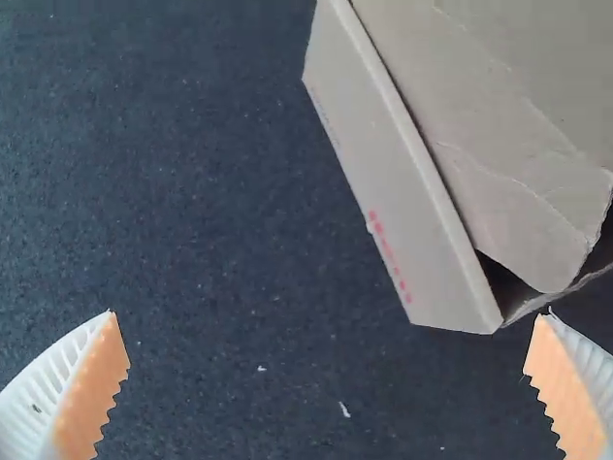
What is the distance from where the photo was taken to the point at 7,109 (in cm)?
23.2

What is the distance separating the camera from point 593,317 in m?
0.249

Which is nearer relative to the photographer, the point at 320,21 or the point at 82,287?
the point at 320,21

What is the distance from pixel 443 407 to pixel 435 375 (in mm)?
17

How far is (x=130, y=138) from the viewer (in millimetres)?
237

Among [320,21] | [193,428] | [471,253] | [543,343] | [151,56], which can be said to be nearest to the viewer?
[543,343]

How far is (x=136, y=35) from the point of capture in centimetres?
24.5

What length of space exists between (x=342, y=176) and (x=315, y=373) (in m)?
0.090

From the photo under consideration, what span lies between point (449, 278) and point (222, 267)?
0.346ft

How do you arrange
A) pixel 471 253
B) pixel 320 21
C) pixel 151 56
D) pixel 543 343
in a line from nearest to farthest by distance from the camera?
pixel 543 343, pixel 471 253, pixel 320 21, pixel 151 56

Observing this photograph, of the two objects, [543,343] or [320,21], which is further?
[320,21]

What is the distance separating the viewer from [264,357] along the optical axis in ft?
0.756

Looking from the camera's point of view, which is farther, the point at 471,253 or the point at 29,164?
the point at 29,164

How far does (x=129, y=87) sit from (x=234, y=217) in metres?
0.085

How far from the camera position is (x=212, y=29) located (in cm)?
24.9

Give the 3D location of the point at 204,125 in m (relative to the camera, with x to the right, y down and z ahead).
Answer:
(-0.048, -0.049, 0.242)

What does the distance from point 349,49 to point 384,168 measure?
4.5 centimetres

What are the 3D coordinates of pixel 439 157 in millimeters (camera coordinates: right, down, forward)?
(40, -22, 158)

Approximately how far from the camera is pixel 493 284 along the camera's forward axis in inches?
6.14

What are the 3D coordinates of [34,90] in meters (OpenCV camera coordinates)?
(-0.144, -0.073, 0.235)

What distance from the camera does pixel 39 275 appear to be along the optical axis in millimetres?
224

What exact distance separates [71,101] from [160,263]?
0.096 meters

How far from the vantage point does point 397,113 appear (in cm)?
16.1
